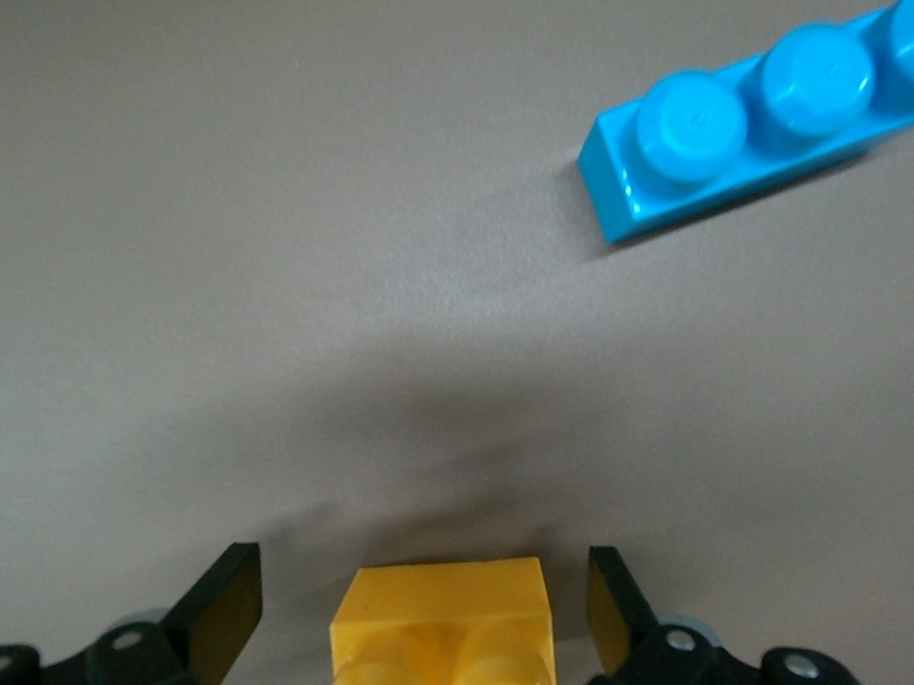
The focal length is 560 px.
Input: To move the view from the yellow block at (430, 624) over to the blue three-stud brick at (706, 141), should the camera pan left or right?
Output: right
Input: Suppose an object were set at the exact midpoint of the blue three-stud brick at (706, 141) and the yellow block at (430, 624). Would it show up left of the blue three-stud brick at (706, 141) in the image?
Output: yes
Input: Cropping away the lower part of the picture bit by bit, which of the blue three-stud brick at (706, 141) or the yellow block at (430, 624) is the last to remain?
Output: the blue three-stud brick
